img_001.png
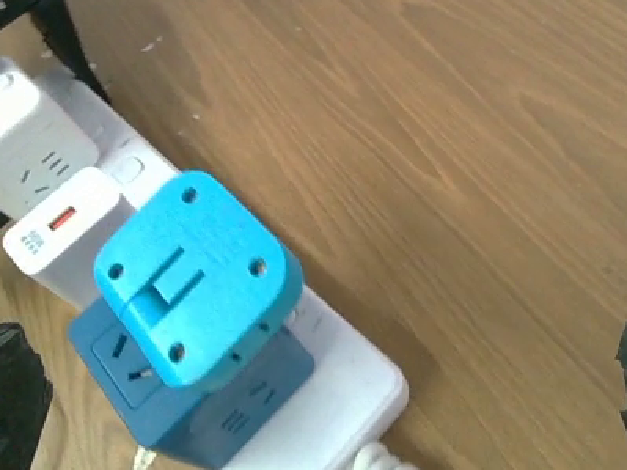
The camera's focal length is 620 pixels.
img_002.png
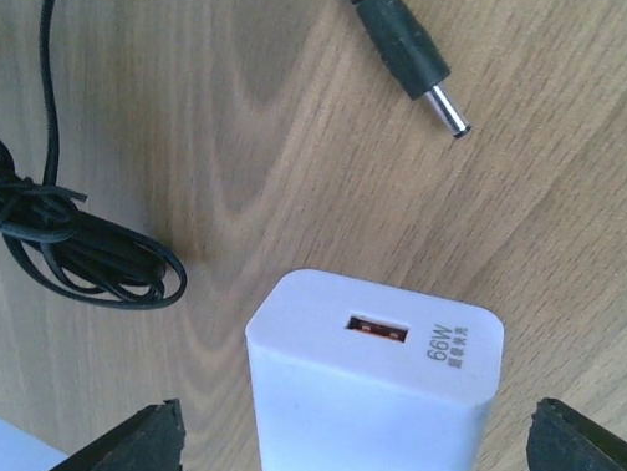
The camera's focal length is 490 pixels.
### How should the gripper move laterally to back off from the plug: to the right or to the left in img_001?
Right

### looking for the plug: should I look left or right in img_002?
Right

